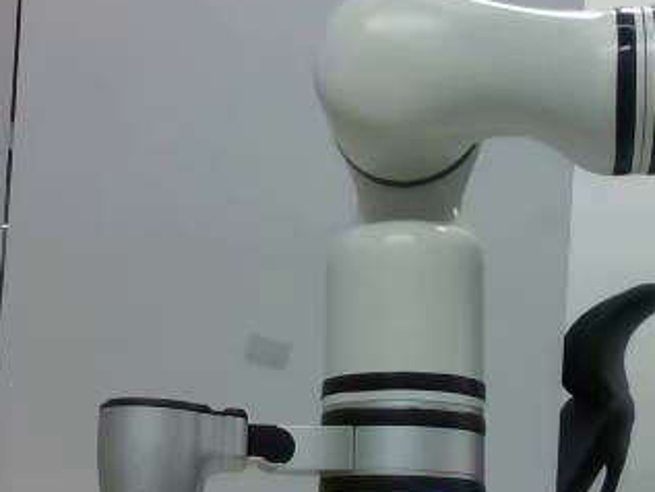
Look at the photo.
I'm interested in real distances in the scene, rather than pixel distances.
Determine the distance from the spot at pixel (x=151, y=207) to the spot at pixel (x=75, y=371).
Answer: 12.8 centimetres
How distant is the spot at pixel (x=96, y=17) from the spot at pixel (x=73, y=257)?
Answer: 17.2 centimetres
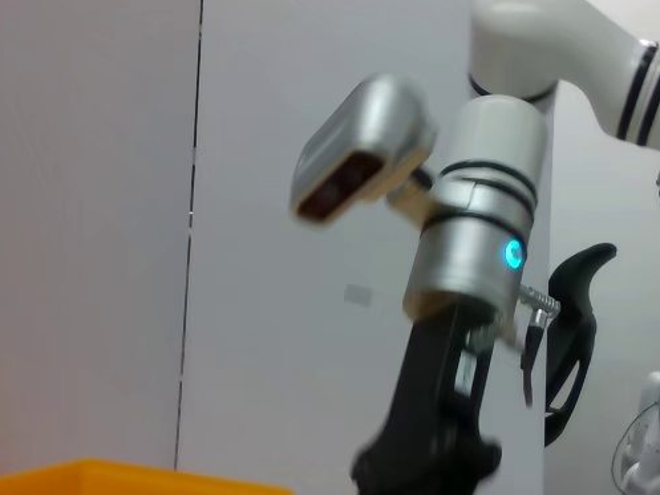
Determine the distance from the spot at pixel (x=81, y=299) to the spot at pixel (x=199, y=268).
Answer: 20.7 centimetres
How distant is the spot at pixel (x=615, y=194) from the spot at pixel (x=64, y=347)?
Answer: 202.1 centimetres
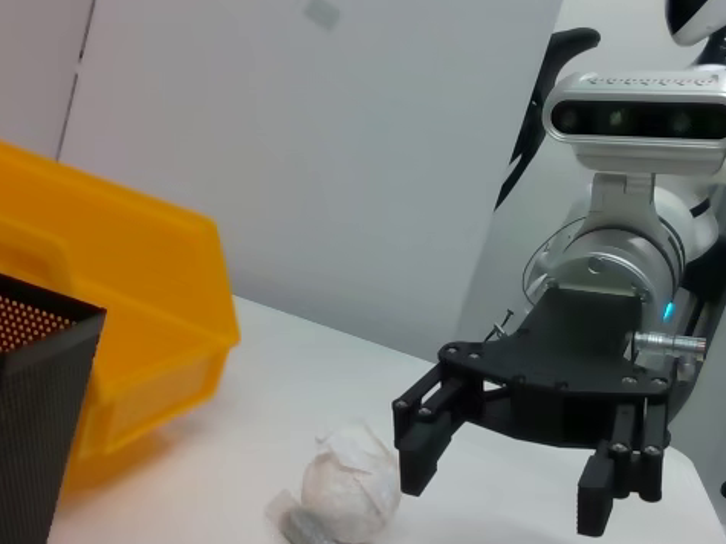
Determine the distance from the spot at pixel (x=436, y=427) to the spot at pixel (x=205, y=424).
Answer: 20.8 centimetres
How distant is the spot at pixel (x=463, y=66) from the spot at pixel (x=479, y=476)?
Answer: 38.5 centimetres
